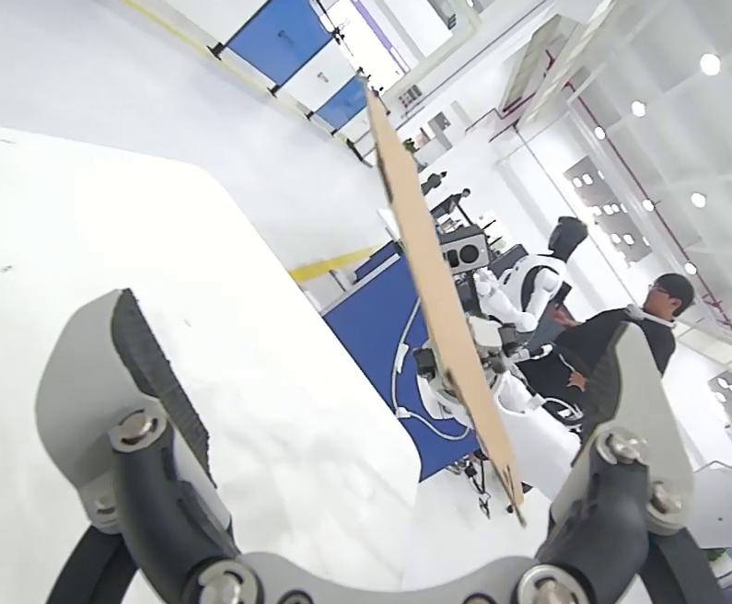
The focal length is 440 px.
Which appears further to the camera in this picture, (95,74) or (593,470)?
(95,74)

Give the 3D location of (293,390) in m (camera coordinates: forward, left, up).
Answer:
(0.530, 0.087, -0.107)

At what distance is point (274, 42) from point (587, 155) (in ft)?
15.309

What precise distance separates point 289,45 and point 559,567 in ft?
17.289

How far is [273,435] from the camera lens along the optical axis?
450mm

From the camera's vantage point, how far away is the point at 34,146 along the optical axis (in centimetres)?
41.2

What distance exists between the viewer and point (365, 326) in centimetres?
131.6

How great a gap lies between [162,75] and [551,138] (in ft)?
18.029

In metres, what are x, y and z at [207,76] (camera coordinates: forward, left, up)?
(3.636, 1.303, 1.851)

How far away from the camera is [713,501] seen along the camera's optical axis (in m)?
0.471

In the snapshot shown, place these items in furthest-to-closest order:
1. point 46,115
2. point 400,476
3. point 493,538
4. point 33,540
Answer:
point 493,538, point 46,115, point 400,476, point 33,540

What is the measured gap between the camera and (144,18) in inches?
126.86

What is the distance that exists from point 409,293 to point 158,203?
81.9cm

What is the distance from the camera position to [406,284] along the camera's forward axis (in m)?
1.258

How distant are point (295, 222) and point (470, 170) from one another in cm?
408.3

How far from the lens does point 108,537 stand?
0.076 meters

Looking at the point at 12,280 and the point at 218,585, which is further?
the point at 12,280

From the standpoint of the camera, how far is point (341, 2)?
6076mm

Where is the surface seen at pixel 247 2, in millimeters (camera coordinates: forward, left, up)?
(3819, 1038, 2613)

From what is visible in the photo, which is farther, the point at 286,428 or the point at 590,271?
the point at 590,271

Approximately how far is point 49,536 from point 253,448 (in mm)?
191

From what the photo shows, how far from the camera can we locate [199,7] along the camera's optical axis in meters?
3.609

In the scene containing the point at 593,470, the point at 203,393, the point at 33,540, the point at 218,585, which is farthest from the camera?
the point at 203,393
